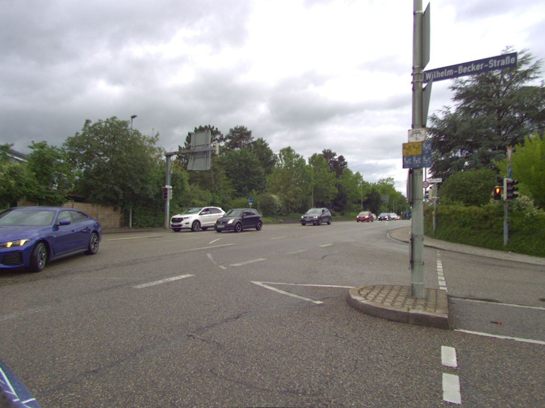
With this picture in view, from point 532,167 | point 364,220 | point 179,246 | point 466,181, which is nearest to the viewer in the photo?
point 179,246

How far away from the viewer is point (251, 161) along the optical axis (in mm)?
72089

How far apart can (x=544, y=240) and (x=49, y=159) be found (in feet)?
87.7

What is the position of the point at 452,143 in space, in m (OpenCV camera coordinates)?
(16.22, -5.27, 30.75)

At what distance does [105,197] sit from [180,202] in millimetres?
13270

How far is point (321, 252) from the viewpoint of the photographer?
1148cm

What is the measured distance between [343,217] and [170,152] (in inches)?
1866

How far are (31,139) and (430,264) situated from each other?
2256cm

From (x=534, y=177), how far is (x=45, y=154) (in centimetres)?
2740

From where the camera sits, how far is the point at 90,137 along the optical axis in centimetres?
2414

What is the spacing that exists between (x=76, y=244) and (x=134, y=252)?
1.74 m

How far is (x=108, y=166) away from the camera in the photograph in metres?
26.2

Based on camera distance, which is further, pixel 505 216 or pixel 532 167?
pixel 532 167

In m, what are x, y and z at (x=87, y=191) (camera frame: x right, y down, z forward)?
(-13.85, -0.93, 25.27)

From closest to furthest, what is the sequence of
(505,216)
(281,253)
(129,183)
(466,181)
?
1. (281,253)
2. (505,216)
3. (466,181)
4. (129,183)

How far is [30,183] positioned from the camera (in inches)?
781

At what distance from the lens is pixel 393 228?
24391 millimetres

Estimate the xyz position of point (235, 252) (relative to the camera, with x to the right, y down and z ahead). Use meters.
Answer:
(-1.19, 1.52, 11.00)

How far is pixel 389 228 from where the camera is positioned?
26730 millimetres

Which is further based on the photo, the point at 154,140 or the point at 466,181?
the point at 154,140

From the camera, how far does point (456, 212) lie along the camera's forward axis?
55.6ft

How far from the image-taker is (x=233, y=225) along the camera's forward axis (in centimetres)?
2105
